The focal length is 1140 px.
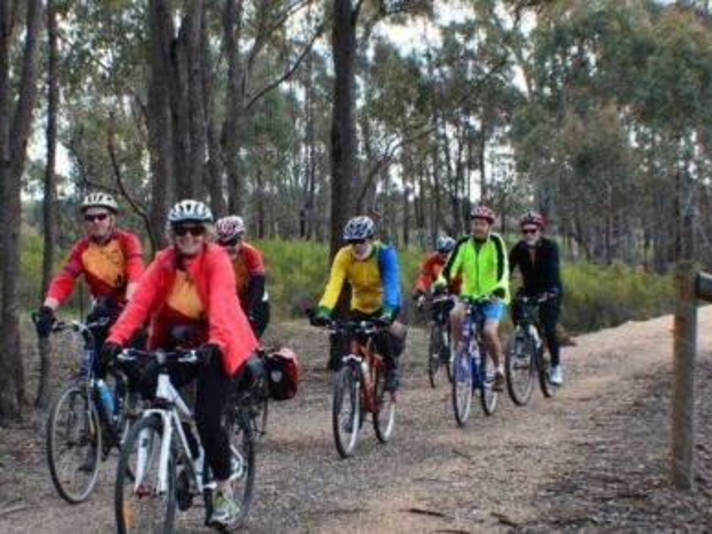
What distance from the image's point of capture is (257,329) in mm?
8058

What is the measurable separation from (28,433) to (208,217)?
6060mm

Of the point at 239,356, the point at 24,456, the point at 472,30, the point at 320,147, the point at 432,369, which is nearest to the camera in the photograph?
the point at 239,356

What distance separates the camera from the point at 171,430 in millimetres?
5606

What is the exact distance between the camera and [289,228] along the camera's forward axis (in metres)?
63.5

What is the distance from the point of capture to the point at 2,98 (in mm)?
9598

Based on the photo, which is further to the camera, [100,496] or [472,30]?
[472,30]

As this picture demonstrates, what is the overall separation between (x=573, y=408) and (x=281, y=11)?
57.9 ft

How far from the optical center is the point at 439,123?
4032cm

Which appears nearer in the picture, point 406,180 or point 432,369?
point 432,369

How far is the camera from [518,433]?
955 centimetres

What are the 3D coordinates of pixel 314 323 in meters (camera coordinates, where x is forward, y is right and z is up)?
(8.47, -0.31, -0.42)

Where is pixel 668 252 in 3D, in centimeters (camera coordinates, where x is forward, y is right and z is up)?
(6435, 1697, 80)

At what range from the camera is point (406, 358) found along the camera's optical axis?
18.5 m

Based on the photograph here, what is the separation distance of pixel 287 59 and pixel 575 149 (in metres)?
11.0

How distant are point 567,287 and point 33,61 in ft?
70.8

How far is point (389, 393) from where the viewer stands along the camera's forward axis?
31.1ft

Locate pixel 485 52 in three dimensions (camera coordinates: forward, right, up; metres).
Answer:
(38.80, 4.29, 7.19)

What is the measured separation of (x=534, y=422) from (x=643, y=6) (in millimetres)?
33771

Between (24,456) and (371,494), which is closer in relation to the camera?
(371,494)

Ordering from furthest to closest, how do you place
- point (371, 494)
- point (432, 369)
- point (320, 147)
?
1. point (320, 147)
2. point (432, 369)
3. point (371, 494)

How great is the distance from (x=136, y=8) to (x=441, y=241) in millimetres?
12612

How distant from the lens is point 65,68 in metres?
23.4
